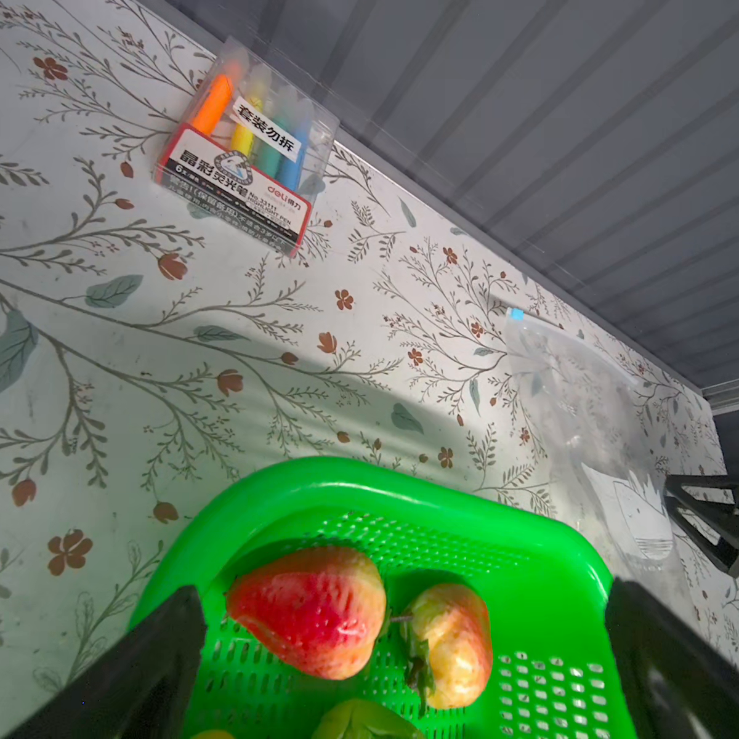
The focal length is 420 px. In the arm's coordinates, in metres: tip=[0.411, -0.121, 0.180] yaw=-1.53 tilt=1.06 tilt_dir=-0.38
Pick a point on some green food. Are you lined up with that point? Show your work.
Green food: pixel (363, 712)
Going straight down, the gripper lands at: (234, 601)
Offset right in the picture ≈ 0.062 m
Offset up in the picture ≈ -0.045 m
Picture right, in the arm's axes = (cos(yaw), sin(yaw)) = (cos(-1.53), sin(-1.53)) = (0.041, -0.999)
Picture up, in the arm's axes = (-sin(yaw), cos(yaw)) = (0.999, 0.041)
Move = offset right × picture right + offset up × picture up = 0.062 × (0.041, -0.999) + (-0.045) × (0.999, 0.041) = (-0.042, -0.064) m
Target = tip + move = (0.411, -0.121) + (-0.042, -0.064) = (0.369, -0.185) m
Length of the move = √((-0.042)² + (-0.064)²) = 0.077 m
Lined up (within 0.02 m)? 0.077 ≥ 0.02, so no
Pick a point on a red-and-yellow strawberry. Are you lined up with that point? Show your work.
Red-and-yellow strawberry: pixel (309, 601)
Going straight down, the gripper lands at: (234, 601)
Offset right in the picture ≈ 0.026 m
Offset up in the picture ≈ -0.001 m
Picture right, in the arm's axes = (cos(yaw), sin(yaw)) = (cos(-1.53), sin(-1.53)) = (0.041, -0.999)
Picture up, in the arm's axes = (-sin(yaw), cos(yaw)) = (0.999, 0.041)
Move = offset right × picture right + offset up × picture up = 0.026 × (0.041, -0.999) + (-0.001) × (0.999, 0.041) = (0.000, -0.026) m
Target = tip + move = (0.411, -0.121) + (0.000, -0.026) = (0.411, -0.147) m
Length of the move = √(0.000² + (-0.026)²) = 0.026 m
Lined up (within 0.02 m)? 0.026 ≥ 0.02, so no
